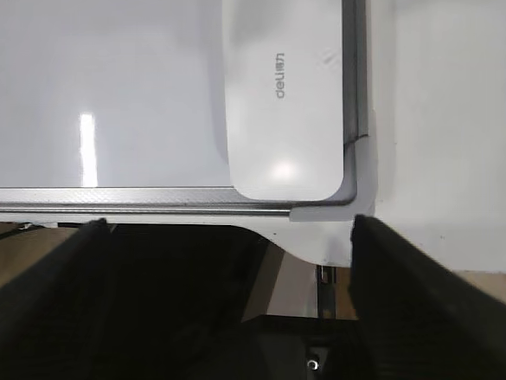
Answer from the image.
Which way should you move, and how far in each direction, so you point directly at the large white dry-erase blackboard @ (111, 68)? left: 7.3 centimeters; up: 1.1 centimeters
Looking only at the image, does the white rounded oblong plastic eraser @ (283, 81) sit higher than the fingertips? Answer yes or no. yes
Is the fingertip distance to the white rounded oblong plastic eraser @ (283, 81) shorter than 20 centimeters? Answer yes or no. yes
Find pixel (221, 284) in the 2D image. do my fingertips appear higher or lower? higher
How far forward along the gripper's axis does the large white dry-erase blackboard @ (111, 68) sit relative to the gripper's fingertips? 17.7 centimeters
